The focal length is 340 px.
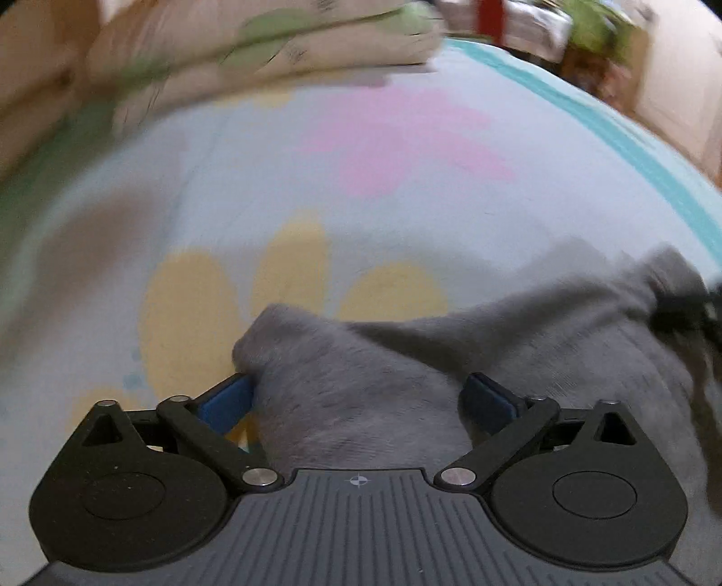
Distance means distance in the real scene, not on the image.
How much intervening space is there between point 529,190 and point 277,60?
474mm

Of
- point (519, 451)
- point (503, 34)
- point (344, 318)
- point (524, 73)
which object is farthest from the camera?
point (503, 34)

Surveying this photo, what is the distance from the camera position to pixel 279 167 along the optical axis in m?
0.271

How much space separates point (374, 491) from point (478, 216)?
0.660 feet

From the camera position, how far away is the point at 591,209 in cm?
22.4

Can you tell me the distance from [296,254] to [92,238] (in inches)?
8.17

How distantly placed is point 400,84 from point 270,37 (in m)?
0.239

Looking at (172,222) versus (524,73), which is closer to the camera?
(172,222)

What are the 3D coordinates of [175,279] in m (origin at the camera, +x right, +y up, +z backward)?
(-0.114, 0.014, -0.190)

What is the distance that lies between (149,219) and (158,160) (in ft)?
0.439

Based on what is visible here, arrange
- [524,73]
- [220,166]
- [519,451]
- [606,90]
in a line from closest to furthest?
[519,451] < [220,166] < [524,73] < [606,90]

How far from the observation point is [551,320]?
0.468ft

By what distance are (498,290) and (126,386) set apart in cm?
20.7

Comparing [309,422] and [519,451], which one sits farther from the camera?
[309,422]

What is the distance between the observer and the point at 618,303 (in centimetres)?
14.4

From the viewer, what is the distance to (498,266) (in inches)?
7.28

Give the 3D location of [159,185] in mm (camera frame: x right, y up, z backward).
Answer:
(-193, 114, -275)

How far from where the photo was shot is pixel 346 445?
0.345 ft

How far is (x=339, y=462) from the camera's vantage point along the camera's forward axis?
0.102 metres

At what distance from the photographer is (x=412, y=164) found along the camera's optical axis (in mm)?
262

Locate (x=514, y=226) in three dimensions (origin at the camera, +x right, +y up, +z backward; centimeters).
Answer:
(10.7, 5.2, -20.9)

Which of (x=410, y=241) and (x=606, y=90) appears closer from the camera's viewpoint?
(x=410, y=241)

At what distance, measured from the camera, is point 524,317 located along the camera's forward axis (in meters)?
0.144
